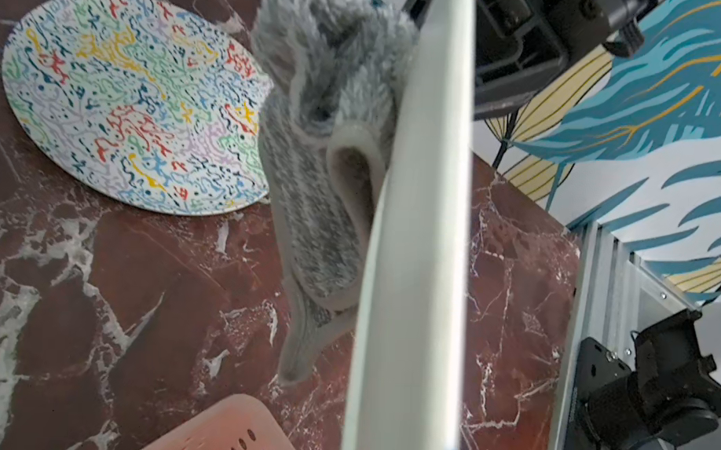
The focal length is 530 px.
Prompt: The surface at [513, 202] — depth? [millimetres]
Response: 714

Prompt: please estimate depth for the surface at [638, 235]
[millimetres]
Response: 763

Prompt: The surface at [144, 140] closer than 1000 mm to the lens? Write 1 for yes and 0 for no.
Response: 1

